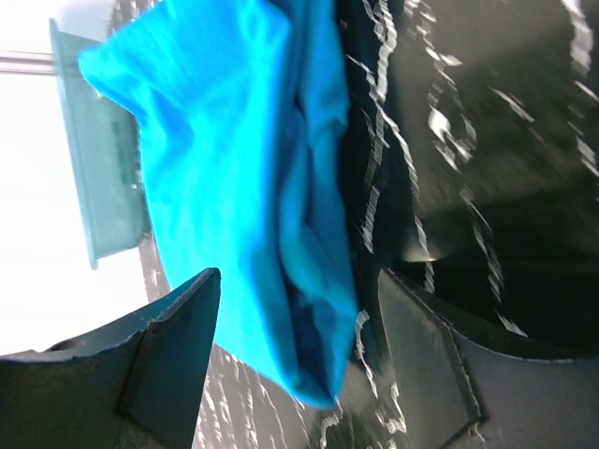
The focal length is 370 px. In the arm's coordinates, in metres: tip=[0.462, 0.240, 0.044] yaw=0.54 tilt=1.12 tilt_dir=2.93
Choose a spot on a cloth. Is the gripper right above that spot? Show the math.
Cloth: at (231, 86)
Spot straight below the gripper: (309, 273)
Gap right in the picture ≈ -0.040 m
Gap up in the picture ≈ 0.078 m
Picture right, in the arm's axes = (cos(yaw), sin(yaw)) = (cos(0.54), sin(0.54)) = (0.858, 0.514)
Picture up, in the arm's axes = (-sin(yaw), cos(yaw)) = (-0.514, 0.858)
Move = gap right × picture right + gap up × picture up = -0.040 × (0.858, 0.514) + 0.078 × (-0.514, 0.858) = (-0.074, 0.046) m
Goal = tip + move = (0.462, 0.240) + (-0.074, 0.046) = (0.388, 0.286) m
Length of the move = √((-0.074)² + 0.046²) = 0.087 m
Lined up (within 0.02 m)? 0.087 ≥ 0.02, so no
